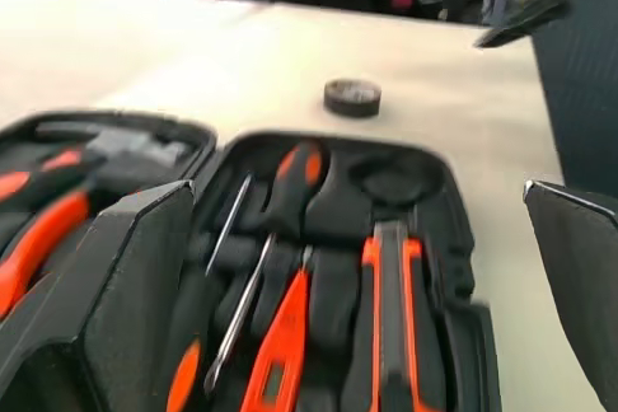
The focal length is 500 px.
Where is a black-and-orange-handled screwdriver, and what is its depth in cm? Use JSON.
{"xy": [267, 407], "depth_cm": 17.5}
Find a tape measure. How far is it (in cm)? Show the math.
Location: (347, 98)
Opposite edges: (325, 96), (379, 101)
Span in pixels = √((379 - 325)² + (101 - 96)²) = 54 px
True span ≈ 4.8 cm
Distance from the camera = focal length × true span / span in pixels = 500 × 4.8 / 54 = 44.4 cm
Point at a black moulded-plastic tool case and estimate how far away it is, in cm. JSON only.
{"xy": [54, 399], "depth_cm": 5.8}
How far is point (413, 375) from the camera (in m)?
0.178
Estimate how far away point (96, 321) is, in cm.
6.1
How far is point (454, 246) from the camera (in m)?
0.246
